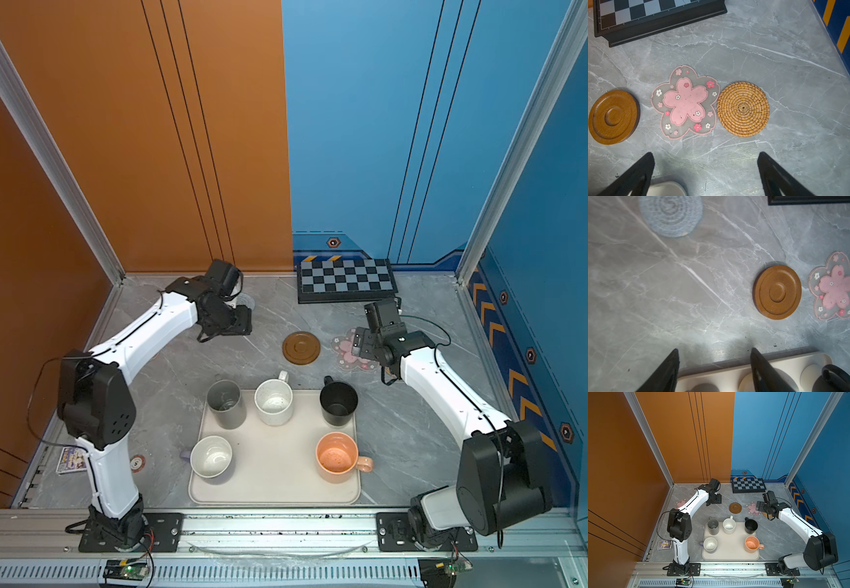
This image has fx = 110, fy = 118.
From where the picture was taken, the tabletop at (773, 51) is about 0.272 m away.
From the viewpoint of this photo, the brown disc at (613, 117) is 0.218 m away.
From the viewpoint of this photo, the spot at pixel (716, 71) is 0.255 m away.
Relative to the camera, the spot at pixel (715, 25) sits at a depth of 0.276 m.
A straight line from the tabletop at (773, 51) to the brown disc at (613, 117) would be 0.388 m long.
In camera coordinates, the spot at pixel (792, 46) has a depth of 0.276 m.
In the real scene, the spot at pixel (708, 81) and the spot at pixel (690, 57) are separated by 0.072 m, point to point.
